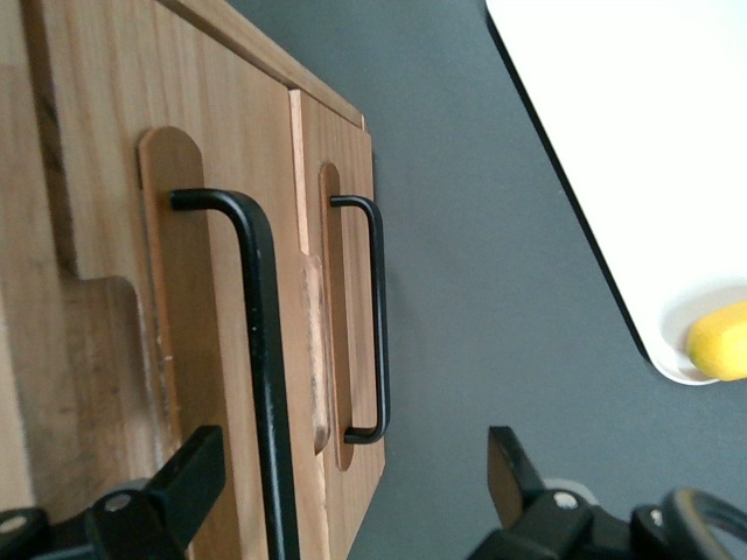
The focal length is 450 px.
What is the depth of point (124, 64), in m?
0.138
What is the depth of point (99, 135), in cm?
12.9
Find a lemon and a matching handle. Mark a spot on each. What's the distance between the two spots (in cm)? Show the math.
Lemon: pixel (717, 338), depth ≈ 33.0 cm
Matching handle: pixel (362, 436), depth ≈ 31.2 cm
Difference across the image ≈ 27.0 cm
Depth difference = 33.0 - 31.2 = 1.8 cm
Total distance = sqrt(difference across the image^2 + depth difference^2) = sqrt(27.0^2 + 1.8^2) = 27.1 cm
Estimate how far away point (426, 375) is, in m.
0.436
